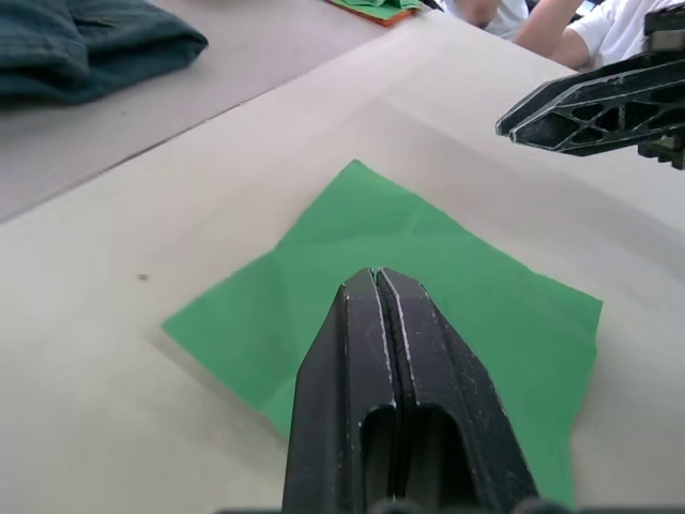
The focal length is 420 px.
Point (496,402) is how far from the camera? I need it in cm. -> about 6.1 centimeters
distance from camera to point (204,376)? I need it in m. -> about 0.140 meters
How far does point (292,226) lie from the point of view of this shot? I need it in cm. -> about 20.9 centimeters
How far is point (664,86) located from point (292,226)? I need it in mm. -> about 164 millimeters
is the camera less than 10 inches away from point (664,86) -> yes
